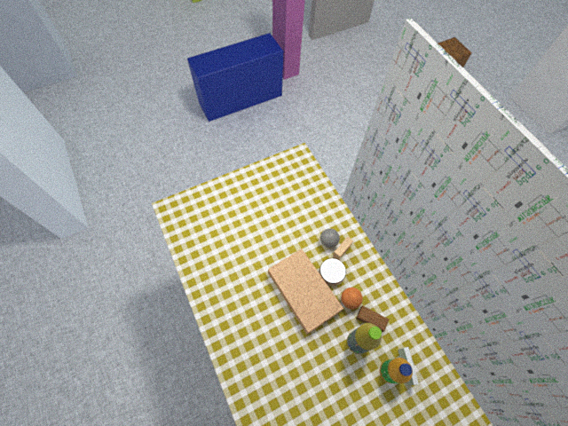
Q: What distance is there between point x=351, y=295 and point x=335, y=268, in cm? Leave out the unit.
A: 10.9
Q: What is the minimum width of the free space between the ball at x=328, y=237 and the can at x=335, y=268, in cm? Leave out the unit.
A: 3.9
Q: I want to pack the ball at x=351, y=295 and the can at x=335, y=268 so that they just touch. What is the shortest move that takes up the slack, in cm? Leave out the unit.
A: 2.7
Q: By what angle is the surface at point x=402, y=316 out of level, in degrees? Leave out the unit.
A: 0
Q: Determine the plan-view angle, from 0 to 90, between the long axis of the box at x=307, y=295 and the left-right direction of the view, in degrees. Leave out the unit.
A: 58
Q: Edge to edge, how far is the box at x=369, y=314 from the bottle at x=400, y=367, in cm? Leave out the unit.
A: 7.9
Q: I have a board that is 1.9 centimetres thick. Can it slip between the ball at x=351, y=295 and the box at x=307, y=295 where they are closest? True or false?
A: false
